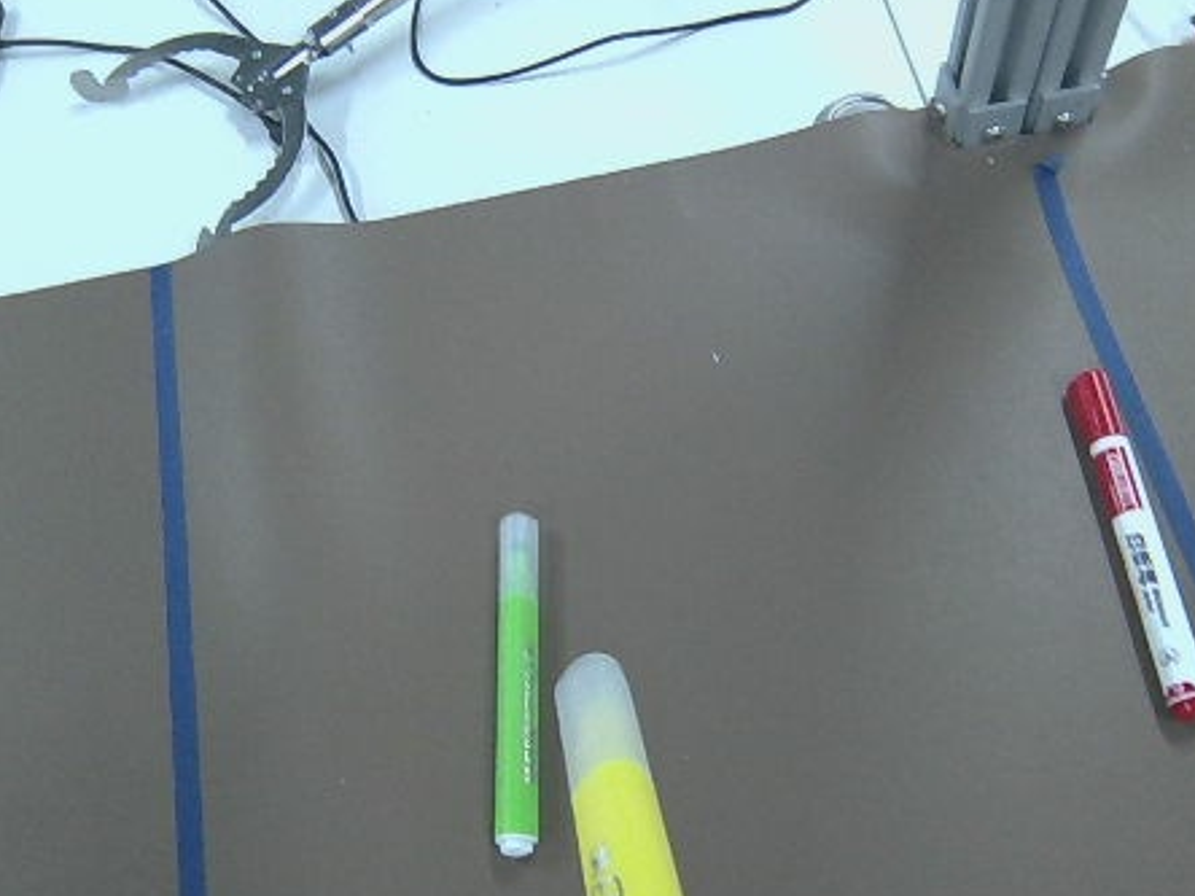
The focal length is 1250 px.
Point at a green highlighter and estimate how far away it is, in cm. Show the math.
Pixel: (520, 531)
Edge pixels: (518, 512), (518, 856)
Apparent span = 856 − 512 = 344 px
True span ≈ 13.9 cm
Depth = focal length × true span ÷ apparent span = 1250 × 13.9 ÷ 344 = 50.5 cm
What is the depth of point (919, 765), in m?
0.460
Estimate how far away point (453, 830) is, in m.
0.463
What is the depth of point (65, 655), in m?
0.502
